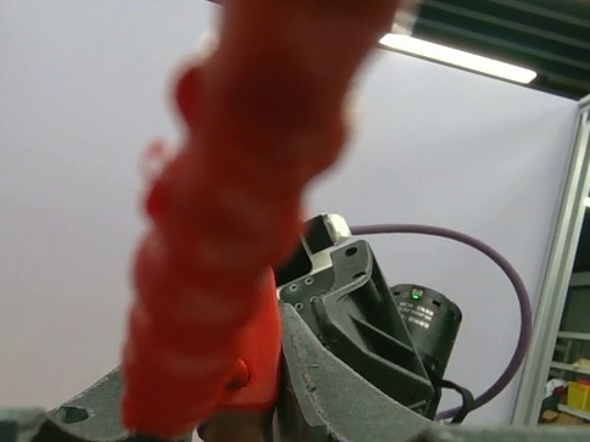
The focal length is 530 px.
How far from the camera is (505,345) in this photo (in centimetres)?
80.3

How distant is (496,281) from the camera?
816 mm

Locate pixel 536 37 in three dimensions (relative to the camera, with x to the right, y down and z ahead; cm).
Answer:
(114.8, -87.7, 268.7)

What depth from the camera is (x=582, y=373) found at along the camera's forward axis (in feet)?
18.053

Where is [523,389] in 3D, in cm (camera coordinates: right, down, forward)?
(32.8, 24.4, 78.1)

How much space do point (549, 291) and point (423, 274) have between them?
0.182 metres

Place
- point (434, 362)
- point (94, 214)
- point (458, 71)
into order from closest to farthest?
point (434, 362)
point (94, 214)
point (458, 71)

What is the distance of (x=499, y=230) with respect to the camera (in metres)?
0.828

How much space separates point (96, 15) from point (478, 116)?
0.621 m

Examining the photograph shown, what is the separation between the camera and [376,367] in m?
0.239

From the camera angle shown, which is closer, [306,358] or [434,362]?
[306,358]

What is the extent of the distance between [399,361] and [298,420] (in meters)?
0.189

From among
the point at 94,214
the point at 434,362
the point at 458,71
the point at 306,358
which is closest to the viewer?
the point at 306,358

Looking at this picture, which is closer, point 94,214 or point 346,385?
point 346,385

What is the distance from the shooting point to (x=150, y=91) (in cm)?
81.9

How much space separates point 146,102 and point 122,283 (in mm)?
283

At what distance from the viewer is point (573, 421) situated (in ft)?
17.635

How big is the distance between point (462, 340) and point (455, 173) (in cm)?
25.2

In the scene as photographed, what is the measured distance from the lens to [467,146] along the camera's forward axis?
2.769ft

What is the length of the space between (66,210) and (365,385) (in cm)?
77.7

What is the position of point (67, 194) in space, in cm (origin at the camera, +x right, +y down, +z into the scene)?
(-34.9, -4.2, 78.2)

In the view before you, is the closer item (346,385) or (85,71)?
(346,385)

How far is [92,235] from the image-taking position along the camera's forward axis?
0.776m
